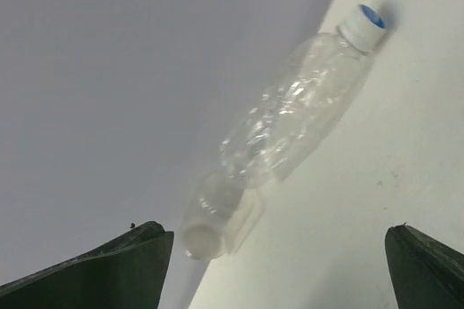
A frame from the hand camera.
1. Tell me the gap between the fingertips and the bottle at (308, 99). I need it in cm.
approx. 24.5 cm
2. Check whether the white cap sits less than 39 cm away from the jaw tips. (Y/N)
Y
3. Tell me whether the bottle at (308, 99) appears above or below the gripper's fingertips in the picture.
above
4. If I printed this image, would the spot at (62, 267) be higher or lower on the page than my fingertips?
lower
